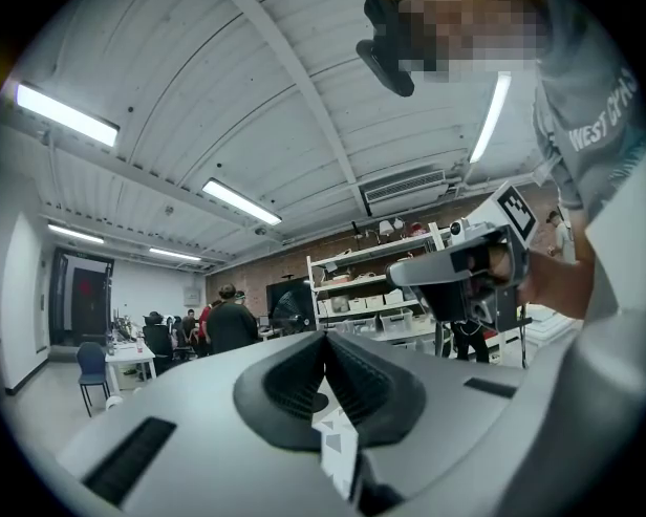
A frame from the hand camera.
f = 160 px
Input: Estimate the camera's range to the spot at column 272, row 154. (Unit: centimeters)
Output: 162.9 centimeters, roughly.
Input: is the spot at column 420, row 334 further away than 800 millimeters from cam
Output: yep
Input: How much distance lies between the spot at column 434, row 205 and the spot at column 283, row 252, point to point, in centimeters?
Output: Roughly 344.4 centimeters in a straight line.
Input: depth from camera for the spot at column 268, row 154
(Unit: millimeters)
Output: 1623 millimeters.
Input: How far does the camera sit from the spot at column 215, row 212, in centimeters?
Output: Depth: 217.3 centimeters.
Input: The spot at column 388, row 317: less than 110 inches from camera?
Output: yep
